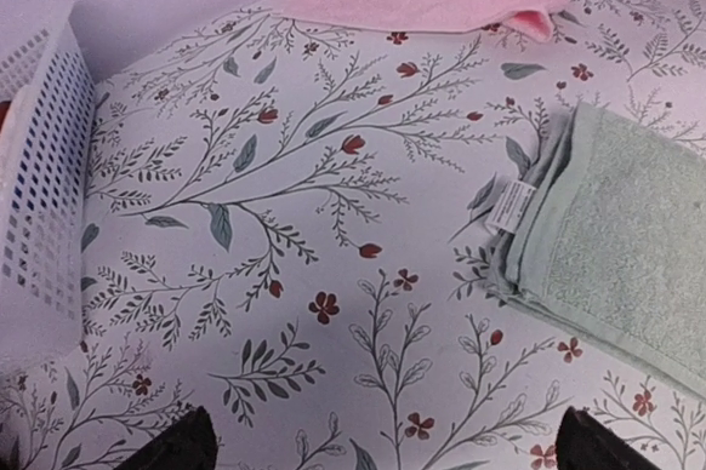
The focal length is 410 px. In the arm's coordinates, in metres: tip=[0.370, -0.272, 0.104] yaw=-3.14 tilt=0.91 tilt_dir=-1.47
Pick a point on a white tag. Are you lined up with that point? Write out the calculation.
White tag: pixel (516, 201)
Spot straight below the gripper: (413, 429)
Offset right in the picture ≈ 0.059 m
Offset up in the picture ≈ 0.117 m
Picture right, in the arm's axes = (cos(yaw), sin(yaw)) = (cos(-3.14), sin(-3.14)) = (-1.000, -0.002)
Picture up, in the arm's axes = (-sin(yaw), cos(yaw)) = (0.002, -1.000)
Move = offset right × picture right + offset up × picture up = 0.059 × (-1.000, -0.002) + 0.117 × (0.002, -1.000) = (-0.059, -0.117) m
New position = tip + move = (0.370, -0.272) + (-0.059, -0.117) = (0.311, -0.389) m
Length of the move = √((-0.059)² + (-0.117)²) = 0.131 m
Lined up (within 0.02 m)? 0.131 ≥ 0.02, so no
